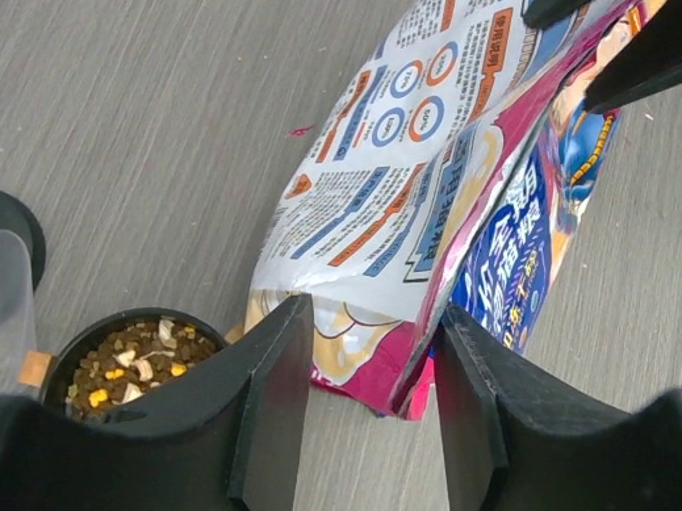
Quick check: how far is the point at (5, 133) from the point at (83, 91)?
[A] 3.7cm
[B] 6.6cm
[B] 6.6cm
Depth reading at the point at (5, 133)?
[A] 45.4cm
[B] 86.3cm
[A] 45.4cm
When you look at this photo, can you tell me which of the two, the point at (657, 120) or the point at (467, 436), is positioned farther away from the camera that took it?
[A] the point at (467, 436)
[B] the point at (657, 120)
[B] the point at (657, 120)
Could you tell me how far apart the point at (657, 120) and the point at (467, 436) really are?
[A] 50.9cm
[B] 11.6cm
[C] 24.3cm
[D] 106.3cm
[A] 50.9cm
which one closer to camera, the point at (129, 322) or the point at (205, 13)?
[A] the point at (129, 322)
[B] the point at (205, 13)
[A] the point at (129, 322)
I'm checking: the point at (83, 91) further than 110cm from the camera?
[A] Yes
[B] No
[B] No
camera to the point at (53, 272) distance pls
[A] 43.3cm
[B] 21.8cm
[A] 43.3cm
